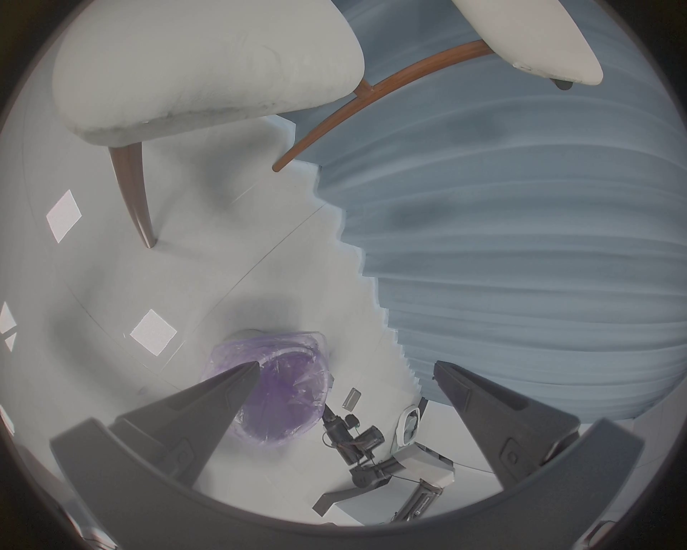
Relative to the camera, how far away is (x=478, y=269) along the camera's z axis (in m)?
0.541

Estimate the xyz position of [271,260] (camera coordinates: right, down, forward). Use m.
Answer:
(-0.223, -0.045, 0.557)

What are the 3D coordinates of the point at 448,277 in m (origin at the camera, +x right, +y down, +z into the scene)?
(0.375, 0.009, 0.606)

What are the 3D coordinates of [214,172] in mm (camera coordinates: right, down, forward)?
(-353, -279, 405)

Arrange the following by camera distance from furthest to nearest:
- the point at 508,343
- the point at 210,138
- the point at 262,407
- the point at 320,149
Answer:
the point at 508,343, the point at 320,149, the point at 210,138, the point at 262,407

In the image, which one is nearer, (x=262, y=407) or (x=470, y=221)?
(x=262, y=407)

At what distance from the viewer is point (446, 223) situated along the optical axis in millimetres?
470

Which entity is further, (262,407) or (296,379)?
(296,379)

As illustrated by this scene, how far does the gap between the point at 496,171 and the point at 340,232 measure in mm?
597

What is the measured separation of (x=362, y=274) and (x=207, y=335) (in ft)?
2.144

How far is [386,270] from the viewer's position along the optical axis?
0.779 metres

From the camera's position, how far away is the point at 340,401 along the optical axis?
807mm

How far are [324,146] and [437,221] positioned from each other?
0.412 m

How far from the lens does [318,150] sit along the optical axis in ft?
1.736

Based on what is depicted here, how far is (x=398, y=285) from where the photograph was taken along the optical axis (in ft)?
2.881

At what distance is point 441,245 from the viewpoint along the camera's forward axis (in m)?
0.620

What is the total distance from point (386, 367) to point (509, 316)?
82.1 centimetres

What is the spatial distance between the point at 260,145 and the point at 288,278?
1.483ft

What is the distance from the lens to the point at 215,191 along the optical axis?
416 millimetres

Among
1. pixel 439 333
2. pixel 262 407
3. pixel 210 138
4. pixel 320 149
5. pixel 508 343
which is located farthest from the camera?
pixel 439 333

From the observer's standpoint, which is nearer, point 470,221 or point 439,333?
point 470,221

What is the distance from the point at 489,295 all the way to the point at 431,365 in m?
0.821

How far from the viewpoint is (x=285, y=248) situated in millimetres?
593
